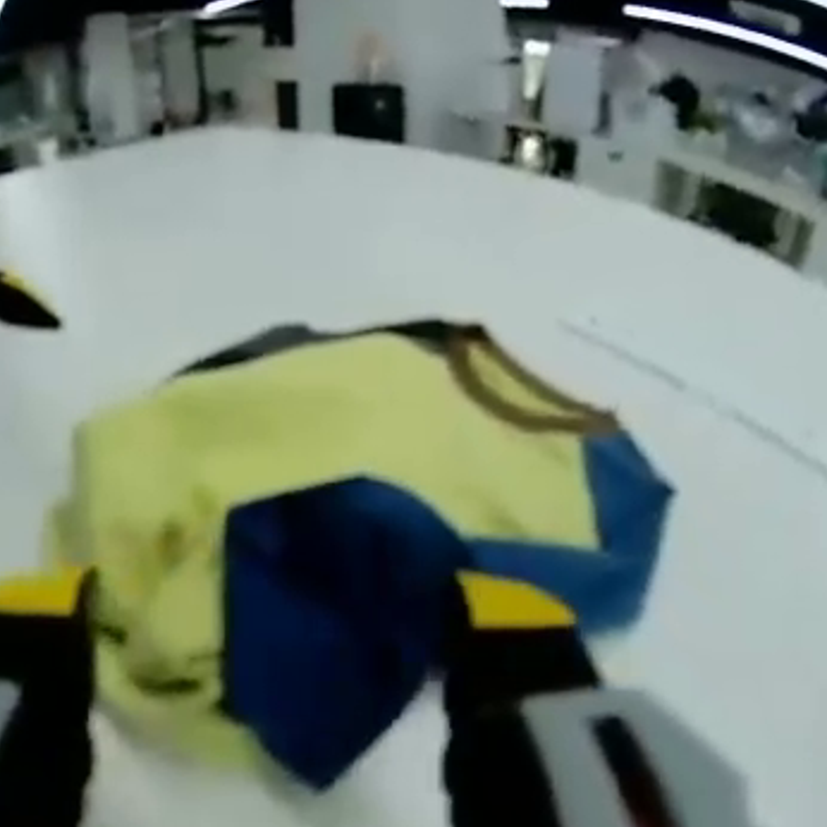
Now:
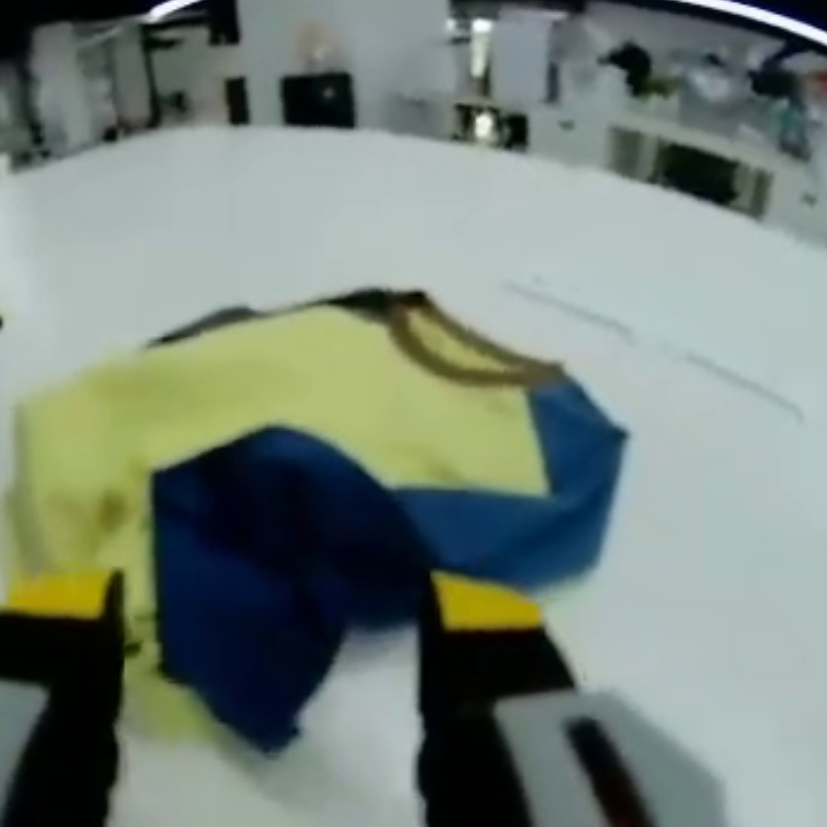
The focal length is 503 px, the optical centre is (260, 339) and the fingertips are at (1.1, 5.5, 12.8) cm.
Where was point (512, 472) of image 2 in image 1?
[566, 523]
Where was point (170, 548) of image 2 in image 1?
[241, 589]
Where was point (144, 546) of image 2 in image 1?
[213, 585]
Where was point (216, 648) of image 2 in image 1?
[278, 690]
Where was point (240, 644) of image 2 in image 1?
[309, 689]
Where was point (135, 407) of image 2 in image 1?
[200, 431]
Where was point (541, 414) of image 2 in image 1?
[593, 464]
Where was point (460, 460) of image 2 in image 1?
[516, 508]
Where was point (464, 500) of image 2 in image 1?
[522, 552]
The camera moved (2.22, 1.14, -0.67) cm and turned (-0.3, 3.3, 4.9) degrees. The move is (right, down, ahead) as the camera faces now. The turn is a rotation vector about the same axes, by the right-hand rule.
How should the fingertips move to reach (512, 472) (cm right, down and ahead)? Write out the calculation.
Same point in image 1: (566, 523)
Lens distortion: too large to triangulate
Depth by eye: about 22.4 cm
Right of the camera: about 12.7 cm
Down from the camera: about 6.7 cm
Offset = (right, down, depth) - fingertips = (12.7, 6.7, 22.4) - (1.1, 5.5, 12.8) = (11.6, 1.2, 9.6) cm
If I closed now, would that point be between the fingertips? no
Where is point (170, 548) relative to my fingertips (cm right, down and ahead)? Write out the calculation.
Same point in image 1: (241, 589)
Lens distortion: too large to triangulate
Depth by eye: about 15.3 cm
Right of the camera: about -2.9 cm
Down from the camera: about 6.9 cm
Offset = (right, down, depth) - fingertips = (-2.9, 6.9, 15.3) - (1.1, 5.5, 12.8) = (-4.0, 1.4, 2.5) cm
If I closed now, would that point be between the fingertips? no
